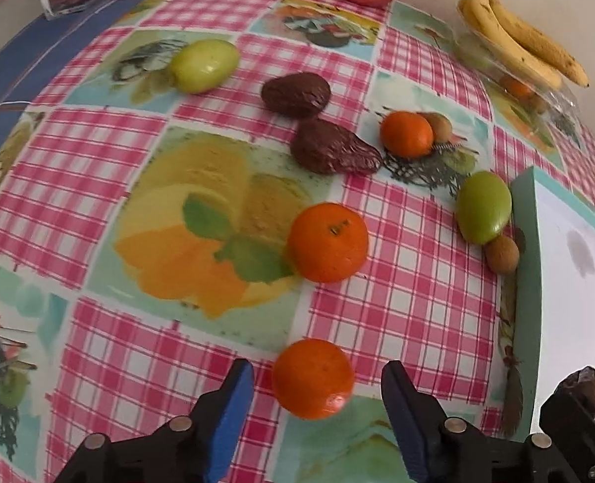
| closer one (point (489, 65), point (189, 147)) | Point (189, 147) |
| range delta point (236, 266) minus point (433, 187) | -4.2 cm |
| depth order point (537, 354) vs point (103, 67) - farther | Point (103, 67) |
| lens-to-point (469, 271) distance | 17.3 cm |
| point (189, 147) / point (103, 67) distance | 15.2 cm |
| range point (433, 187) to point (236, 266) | 14.0 cm |
